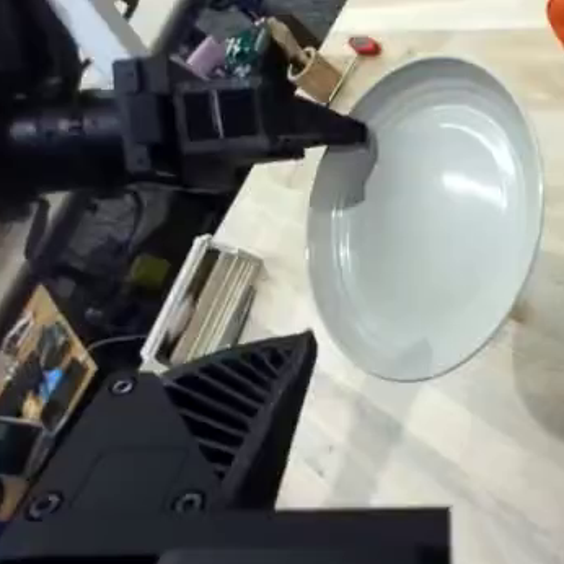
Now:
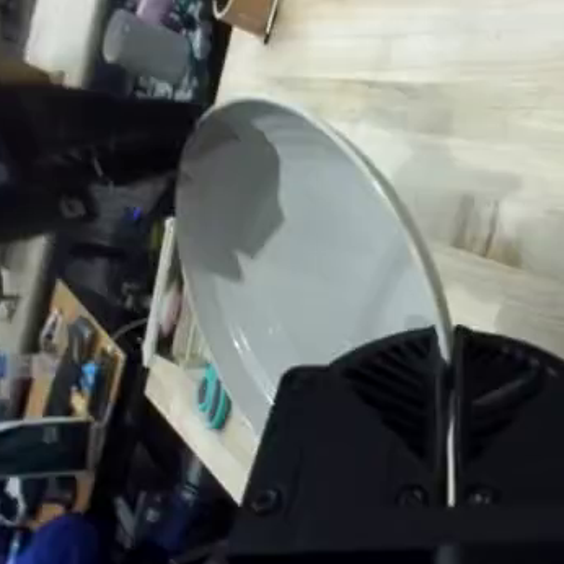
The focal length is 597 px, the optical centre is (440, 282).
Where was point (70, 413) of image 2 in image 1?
[20, 415]
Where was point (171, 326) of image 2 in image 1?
[177, 336]
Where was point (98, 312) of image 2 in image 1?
[75, 322]
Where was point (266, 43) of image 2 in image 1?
hidden
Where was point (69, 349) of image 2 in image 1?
[36, 353]
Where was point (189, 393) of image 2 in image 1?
hidden
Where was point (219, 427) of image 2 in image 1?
hidden
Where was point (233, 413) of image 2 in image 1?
hidden
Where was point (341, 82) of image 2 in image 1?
hidden
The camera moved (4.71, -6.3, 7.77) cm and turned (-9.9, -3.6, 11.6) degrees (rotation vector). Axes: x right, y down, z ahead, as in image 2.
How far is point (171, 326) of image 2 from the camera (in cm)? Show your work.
In image 1: (177, 336)
Lens distortion: small
Corrected for the turn = (177, 336) rotated by (9.9, 3.6, -11.6) degrees = (228, 280)
Parallax in x = 228 − 171 = 57 px
Pixels from centre = 228 − 440 = -212 px
Depth = (focal length × move right − pixels from centre × move ahead) ÷ parallax = (597 × 4.71 − (-212) × 7.77) ÷ 57 = (2811.87 − (-1647.24)) ÷ 57 = 4459.11 ÷ 57 = 78.2 cm
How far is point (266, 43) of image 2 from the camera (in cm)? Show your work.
In image 1: hidden, so can't triangulate
Depth ≈ 78.8 cm
